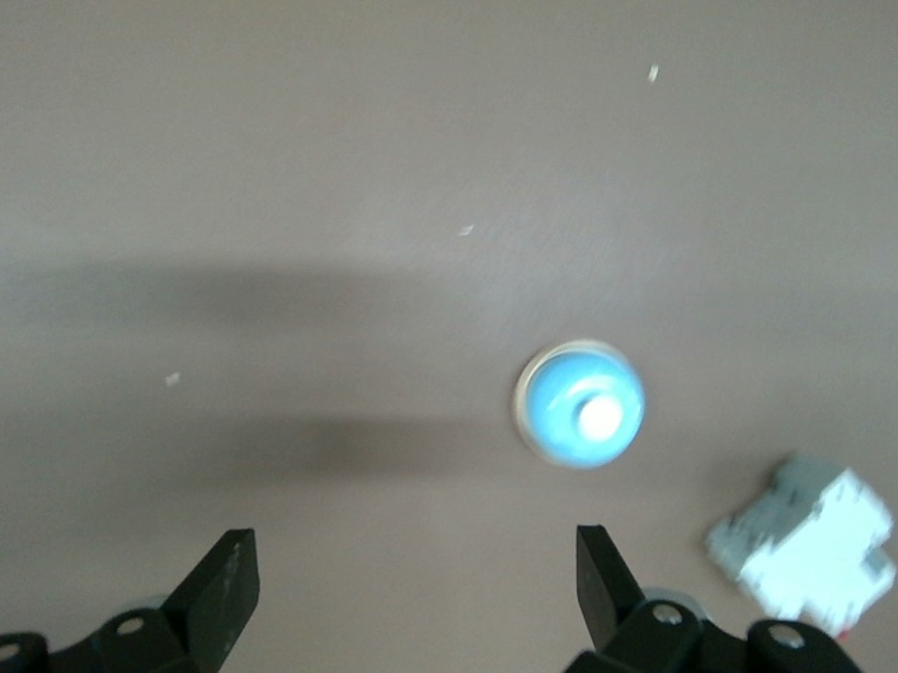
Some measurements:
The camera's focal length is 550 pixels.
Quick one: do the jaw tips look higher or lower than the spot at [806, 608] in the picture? higher
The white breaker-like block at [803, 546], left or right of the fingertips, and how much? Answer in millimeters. right: 193 mm
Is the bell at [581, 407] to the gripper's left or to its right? right
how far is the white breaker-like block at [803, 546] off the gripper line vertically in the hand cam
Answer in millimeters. down: 60 mm
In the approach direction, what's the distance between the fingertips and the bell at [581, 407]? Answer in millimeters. 94 mm
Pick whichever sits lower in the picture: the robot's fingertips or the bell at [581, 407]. the robot's fingertips
